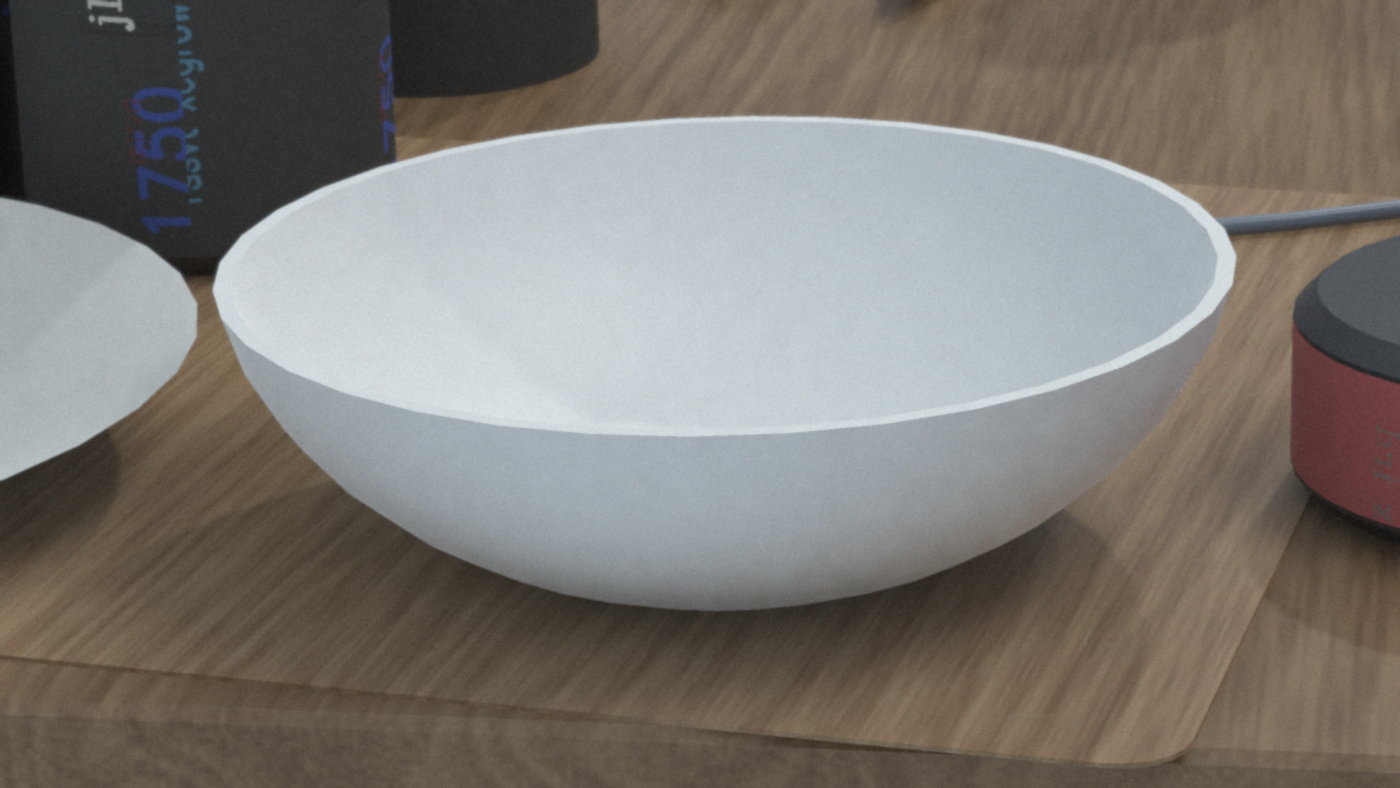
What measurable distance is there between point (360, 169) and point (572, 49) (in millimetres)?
141

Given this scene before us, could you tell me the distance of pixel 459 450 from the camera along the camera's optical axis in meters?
0.68

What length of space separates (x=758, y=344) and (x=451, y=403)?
0.199 feet

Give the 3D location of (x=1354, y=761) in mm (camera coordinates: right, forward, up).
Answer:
(98, 668, -55)

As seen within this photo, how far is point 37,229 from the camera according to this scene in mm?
865

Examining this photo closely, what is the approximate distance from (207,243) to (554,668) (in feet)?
0.70

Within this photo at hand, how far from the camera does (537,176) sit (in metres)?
0.81

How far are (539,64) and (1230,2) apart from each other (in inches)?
6.86

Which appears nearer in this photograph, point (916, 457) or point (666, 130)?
point (916, 457)

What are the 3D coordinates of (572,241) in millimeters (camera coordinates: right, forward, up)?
(-23, 815, 28)

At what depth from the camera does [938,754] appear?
2.222 feet

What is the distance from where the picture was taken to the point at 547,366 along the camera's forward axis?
0.80 meters

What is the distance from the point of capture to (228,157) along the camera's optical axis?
884 millimetres

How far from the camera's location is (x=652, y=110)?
100.5 centimetres

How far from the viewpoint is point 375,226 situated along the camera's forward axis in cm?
79.4

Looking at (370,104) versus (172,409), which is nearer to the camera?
(172,409)

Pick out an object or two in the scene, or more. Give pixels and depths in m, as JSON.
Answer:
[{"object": "bowl", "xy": [726, 333], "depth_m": 0.812}]
